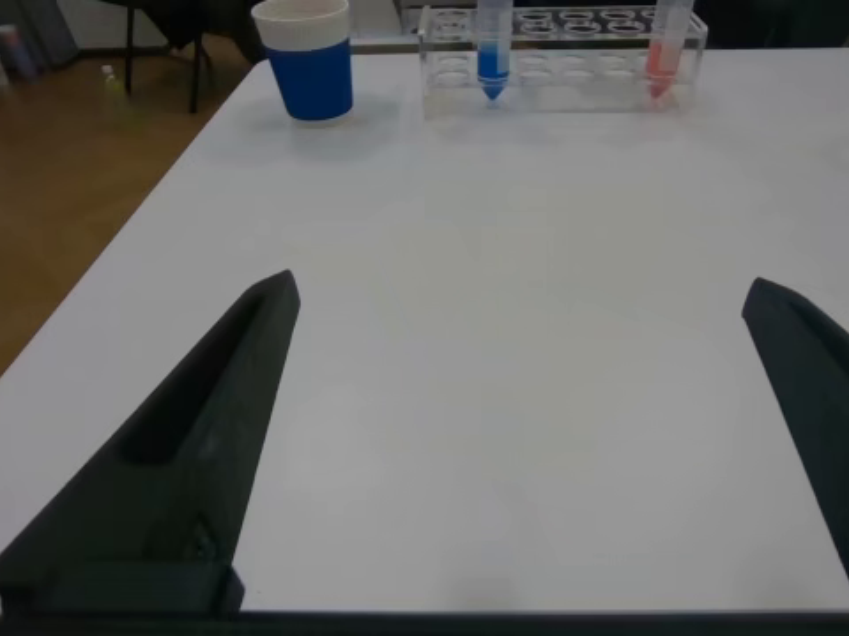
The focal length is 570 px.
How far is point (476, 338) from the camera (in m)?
0.310
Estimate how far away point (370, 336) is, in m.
0.312
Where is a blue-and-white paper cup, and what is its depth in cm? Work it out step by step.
Position in the image: (322, 68)
Opposite edges: (271, 61), (349, 58)
Size in pixels = √((349 − 271)² + (61 − 58)²) = 78 px
Actual size ≈ 6.2 cm
Distance = focal length × actual size ÷ size in pixels = 570 × 6.2 ÷ 78 = 45.3 cm
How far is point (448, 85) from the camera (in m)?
0.508
